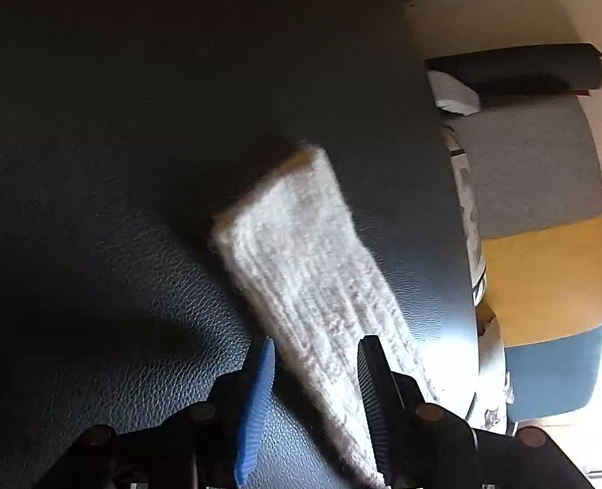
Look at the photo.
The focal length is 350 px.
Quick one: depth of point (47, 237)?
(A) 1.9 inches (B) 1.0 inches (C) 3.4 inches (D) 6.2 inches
C
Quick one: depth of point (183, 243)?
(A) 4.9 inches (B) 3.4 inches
A
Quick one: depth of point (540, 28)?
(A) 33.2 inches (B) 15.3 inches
A
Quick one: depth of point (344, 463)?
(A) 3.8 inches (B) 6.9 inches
B
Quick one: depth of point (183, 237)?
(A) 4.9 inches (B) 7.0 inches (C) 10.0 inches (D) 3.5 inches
A
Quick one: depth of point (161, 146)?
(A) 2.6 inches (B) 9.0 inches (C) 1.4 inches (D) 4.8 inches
D
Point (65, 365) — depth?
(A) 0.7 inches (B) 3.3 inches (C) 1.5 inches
B
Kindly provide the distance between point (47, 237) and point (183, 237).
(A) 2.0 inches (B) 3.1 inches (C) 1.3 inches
A
